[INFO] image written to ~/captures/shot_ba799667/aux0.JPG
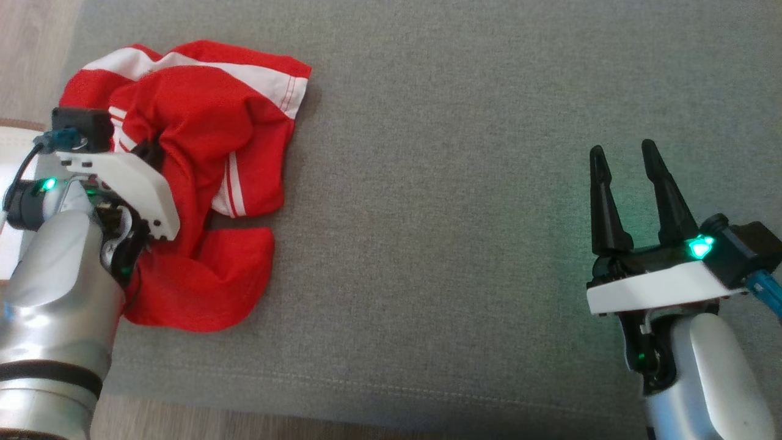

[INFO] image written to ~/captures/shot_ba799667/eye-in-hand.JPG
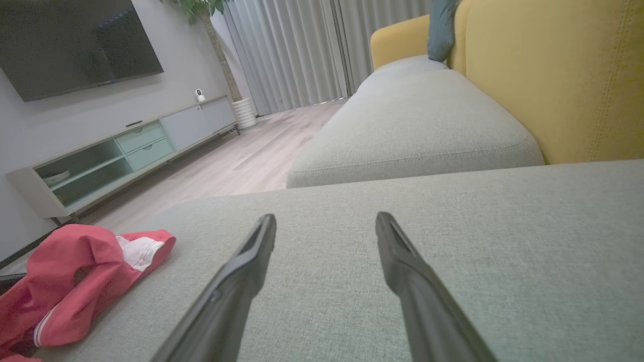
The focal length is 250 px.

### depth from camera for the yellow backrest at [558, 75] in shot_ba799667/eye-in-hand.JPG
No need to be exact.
413mm

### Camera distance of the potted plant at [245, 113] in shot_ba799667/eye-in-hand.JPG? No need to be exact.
3377mm

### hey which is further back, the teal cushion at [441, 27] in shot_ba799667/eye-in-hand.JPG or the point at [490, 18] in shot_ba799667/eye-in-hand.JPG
the teal cushion at [441, 27] in shot_ba799667/eye-in-hand.JPG

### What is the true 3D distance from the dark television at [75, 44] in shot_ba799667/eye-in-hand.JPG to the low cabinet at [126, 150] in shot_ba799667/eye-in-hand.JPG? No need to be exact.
913mm

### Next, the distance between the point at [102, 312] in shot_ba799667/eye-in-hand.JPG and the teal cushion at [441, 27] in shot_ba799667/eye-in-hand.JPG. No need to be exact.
1837mm

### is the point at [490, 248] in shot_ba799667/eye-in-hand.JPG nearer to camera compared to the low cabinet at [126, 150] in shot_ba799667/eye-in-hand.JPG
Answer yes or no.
yes

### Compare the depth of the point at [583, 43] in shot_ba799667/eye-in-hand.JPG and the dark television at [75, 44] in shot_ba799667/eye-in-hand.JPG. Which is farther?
the dark television at [75, 44] in shot_ba799667/eye-in-hand.JPG

